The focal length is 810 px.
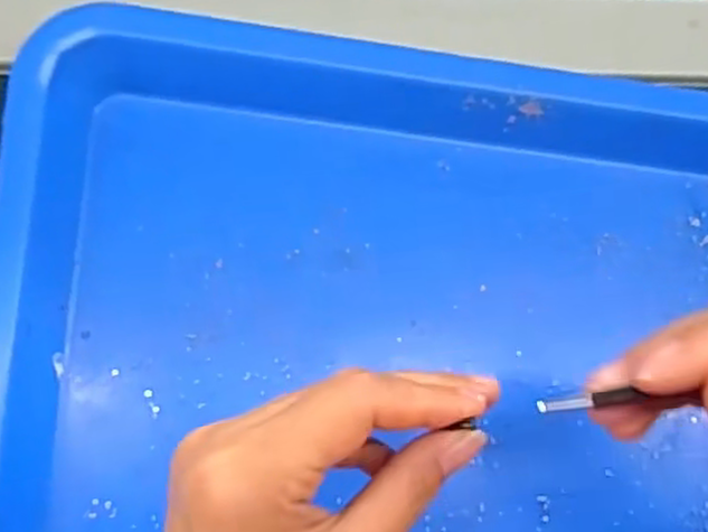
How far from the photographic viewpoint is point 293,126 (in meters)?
0.36

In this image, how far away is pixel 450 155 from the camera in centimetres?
36.6

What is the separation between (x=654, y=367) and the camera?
0.21 m

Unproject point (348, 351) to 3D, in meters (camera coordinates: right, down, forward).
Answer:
(-0.001, 0.038, 0.348)

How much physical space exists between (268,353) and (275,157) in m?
0.08

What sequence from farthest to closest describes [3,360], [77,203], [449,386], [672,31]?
[672,31], [77,203], [3,360], [449,386]

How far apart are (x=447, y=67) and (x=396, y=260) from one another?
81mm

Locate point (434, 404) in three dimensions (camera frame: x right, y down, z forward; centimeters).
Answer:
(2.3, 4.0, 22.8)

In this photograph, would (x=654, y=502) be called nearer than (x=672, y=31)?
Yes

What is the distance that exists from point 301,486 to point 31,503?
15.4 centimetres

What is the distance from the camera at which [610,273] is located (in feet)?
1.18

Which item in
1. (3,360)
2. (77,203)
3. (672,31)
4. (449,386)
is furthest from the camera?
(672,31)

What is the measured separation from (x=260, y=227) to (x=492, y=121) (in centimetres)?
10.9

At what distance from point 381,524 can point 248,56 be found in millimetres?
207

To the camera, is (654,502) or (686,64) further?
(686,64)

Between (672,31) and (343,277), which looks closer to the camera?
(343,277)

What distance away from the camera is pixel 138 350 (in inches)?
13.46

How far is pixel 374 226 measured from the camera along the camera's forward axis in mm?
360

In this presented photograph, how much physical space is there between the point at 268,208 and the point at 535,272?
0.12 metres

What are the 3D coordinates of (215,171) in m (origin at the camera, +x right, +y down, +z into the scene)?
(-0.057, -0.037, 0.359)

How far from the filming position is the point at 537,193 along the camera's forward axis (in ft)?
1.20

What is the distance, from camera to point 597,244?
1.193 ft

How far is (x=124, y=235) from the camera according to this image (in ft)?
1.15
